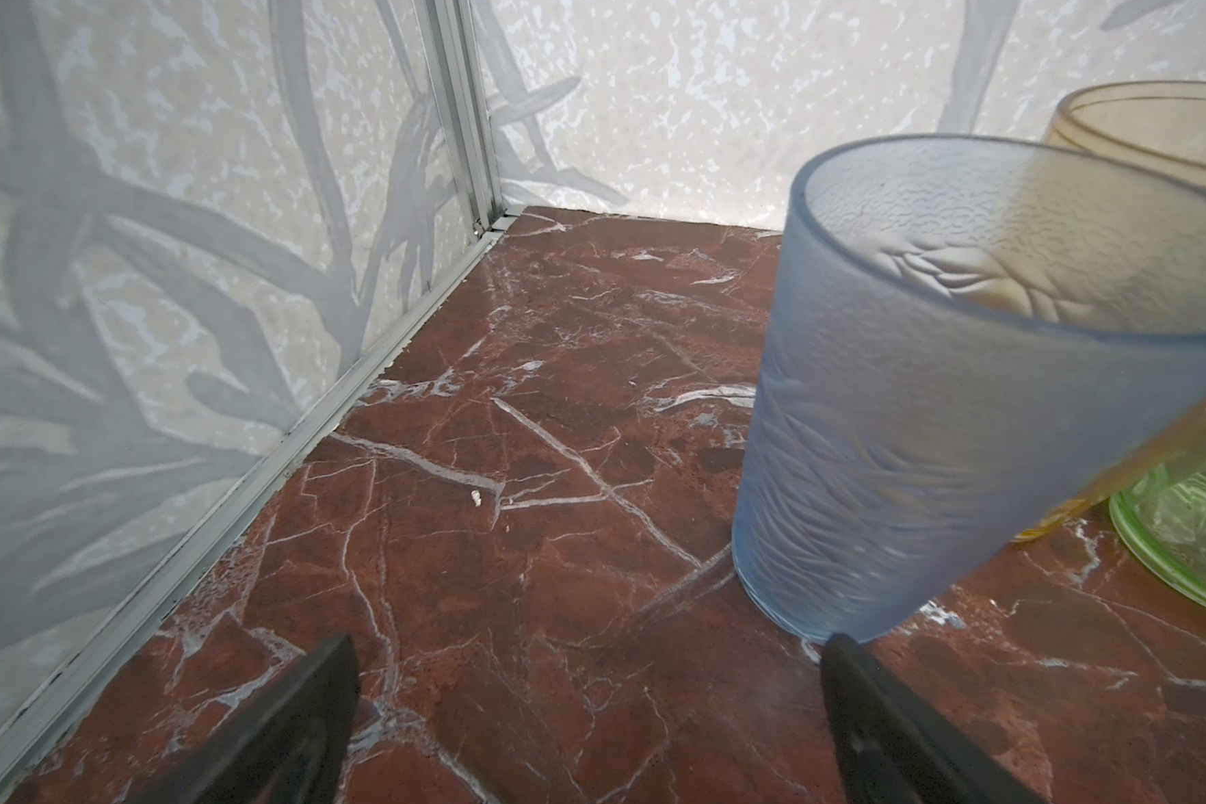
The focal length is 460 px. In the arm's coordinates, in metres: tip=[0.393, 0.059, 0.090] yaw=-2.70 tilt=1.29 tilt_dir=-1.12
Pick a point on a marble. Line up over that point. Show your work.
Marble: at (497, 529)
Going straight down, the gripper lands at: (603, 766)
Offset right in the picture: about -0.045 m
Offset up in the picture: about 0.082 m
Picture right, in the arm's axes = (cos(yaw), sin(yaw)) = (cos(-2.70), sin(-2.70)) = (-0.904, -0.427)
Picture up, in the arm's axes = (-sin(yaw), cos(yaw)) = (0.427, -0.904)
Move = offset right * picture right + offset up * picture up = -0.045 * (-0.904, -0.427) + 0.082 * (0.427, -0.904) = (0.076, -0.055) m
New position = tip + move = (0.393, 0.059) + (0.076, -0.055) = (0.469, 0.004) m
Distance to move = sqrt(0.076^2 + (-0.055)^2) = 0.094 m
Lined up to begin with (within 0.02 m)? 0.094 >= 0.02, so no
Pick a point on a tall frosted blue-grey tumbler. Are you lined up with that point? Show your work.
Tall frosted blue-grey tumbler: at (1013, 295)
Going straight down, the gripper lands at: (603, 766)
Offset right in the picture: about 0.120 m
Offset up in the picture: about 0.075 m
Picture right, in the arm's axes = (cos(yaw), sin(yaw)) = (cos(-2.70), sin(-2.70)) = (-0.904, -0.427)
Picture up, in the arm's axes = (-sin(yaw), cos(yaw)) = (0.427, -0.904)
Move = offset right * picture right + offset up * picture up = 0.120 * (-0.904, -0.427) + 0.075 * (0.427, -0.904) = (-0.076, -0.119) m
New position = tip + move = (0.393, 0.059) + (-0.076, -0.119) = (0.317, -0.060) m
Distance to move = sqrt((-0.076)^2 + (-0.119)^2) = 0.141 m
Lined up (within 0.02 m)? 0.141 >= 0.02, so no
